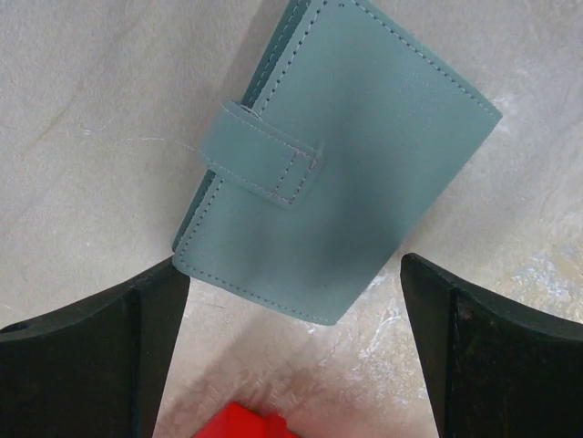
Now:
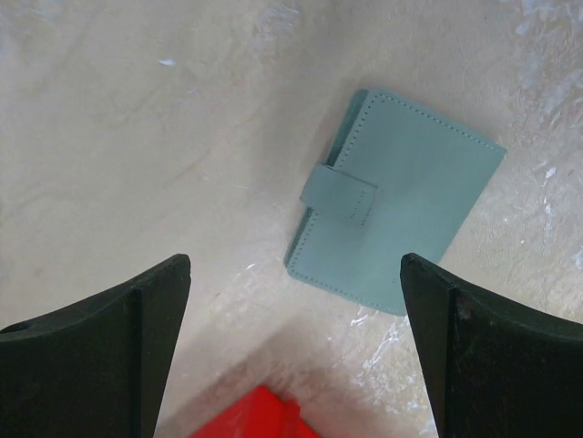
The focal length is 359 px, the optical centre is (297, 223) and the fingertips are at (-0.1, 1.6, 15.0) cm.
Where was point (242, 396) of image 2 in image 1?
[210, 419]
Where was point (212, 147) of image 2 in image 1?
[84, 79]
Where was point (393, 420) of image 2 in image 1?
[403, 410]
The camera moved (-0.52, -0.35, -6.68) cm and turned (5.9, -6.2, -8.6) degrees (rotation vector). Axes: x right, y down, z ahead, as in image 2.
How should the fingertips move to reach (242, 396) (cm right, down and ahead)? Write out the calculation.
Same point in image 1: (210, 419)
Lens distortion: small
With the camera's turn undone = (210, 419) rotated by (-5.9, 6.2, 8.6) degrees = (214, 451)
Parallax in y = 451 − 396 = 55 px
Pixels from centre = 451 − 223 = 228 px
Depth = (focal length × move down − pixels from centre × move ahead) / parallax = (359 × (-0.35) − 228 × (-6.68)) / 55 = (-125.65 − (-1523.04)) / 55 = 1397.39 / 55 = 25.4 cm
Right of the camera = (x − centre x) × depth / focal length = (242 − 297) × 25.4 / 359 = -3.9 cm
Down from the camera = (y − centre y) × depth / focal length = (396 − 223) × 25.4 / 359 = 12.2 cm
Offset = (right, down, depth) − fingertips = (-3.9, 12.2, 25.4) − (-0.1, 1.6, 15.0) = (-3.8, 10.6, 10.4) cm
Would closing now pinch that exact spot? no
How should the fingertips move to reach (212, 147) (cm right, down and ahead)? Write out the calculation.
Same point in image 1: (84, 79)
Lens distortion: small
With the camera's turn undone = (84, 79) rotated by (-5.9, 6.2, 8.6) degrees = (159, 102)
Parallax in x = 159 − 212 = -53 px
Pixels from centre = 159 − 297 = -138 px
Depth = (focal length × move right − pixels from centre × move ahead) / parallax = (359 × (-0.52) − (-138) × (-6.68)) / (-53) = (-186.68 − 921.84) / (-53) = -1108.52 / (-53) = 20.9 cm
Right of the camera = (x − centre x) × depth / focal length = (212 − 297) × 20.9 / 359 = -4.9 cm
Down from the camera = (y − centre y) × depth / focal length = (147 − 223) × 20.9 / 359 = -4.4 cm
Offset = (right, down, depth) − fingertips = (-4.9, -4.4, 20.9) − (-0.1, 1.6, 15.0) = (-4.8, -6.0, 5.9) cm
Would closing now pinch that exact spot? no
